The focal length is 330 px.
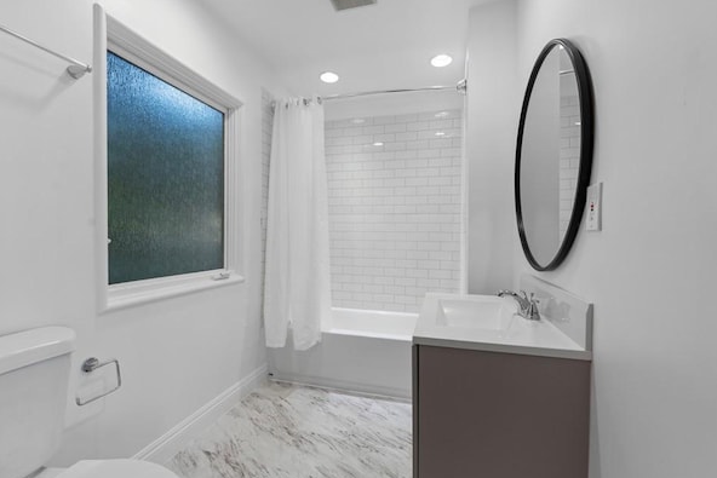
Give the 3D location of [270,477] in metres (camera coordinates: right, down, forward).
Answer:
(-0.42, 1.15, 1.57)

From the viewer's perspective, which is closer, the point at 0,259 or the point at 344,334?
the point at 0,259

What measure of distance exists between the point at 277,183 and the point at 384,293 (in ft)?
5.14

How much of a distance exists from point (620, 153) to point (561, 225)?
0.40m

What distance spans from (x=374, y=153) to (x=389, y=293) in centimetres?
145

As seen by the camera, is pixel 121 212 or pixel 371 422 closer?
pixel 121 212

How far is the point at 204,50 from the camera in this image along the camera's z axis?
1903 mm

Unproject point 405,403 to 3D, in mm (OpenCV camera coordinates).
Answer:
(322, 1139, 2262)

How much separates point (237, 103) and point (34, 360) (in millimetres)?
1781

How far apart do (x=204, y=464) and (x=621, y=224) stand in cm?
203

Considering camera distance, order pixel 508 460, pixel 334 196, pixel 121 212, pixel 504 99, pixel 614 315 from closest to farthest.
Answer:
1. pixel 614 315
2. pixel 508 460
3. pixel 121 212
4. pixel 504 99
5. pixel 334 196

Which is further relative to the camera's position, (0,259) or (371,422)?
(371,422)

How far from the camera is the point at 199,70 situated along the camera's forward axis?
1.86 m

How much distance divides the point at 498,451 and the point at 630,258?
69 centimetres

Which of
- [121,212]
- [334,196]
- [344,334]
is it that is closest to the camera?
[121,212]

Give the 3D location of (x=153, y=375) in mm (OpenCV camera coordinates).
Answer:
(-1003, 667, 1588)

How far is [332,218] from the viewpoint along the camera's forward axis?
3.48 metres

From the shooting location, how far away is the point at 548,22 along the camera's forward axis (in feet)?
4.48

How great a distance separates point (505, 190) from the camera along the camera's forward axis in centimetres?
199

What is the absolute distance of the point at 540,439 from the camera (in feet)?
3.21

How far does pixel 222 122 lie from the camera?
2.22 meters

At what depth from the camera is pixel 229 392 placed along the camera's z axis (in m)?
2.14

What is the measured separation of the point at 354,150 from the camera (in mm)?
3404
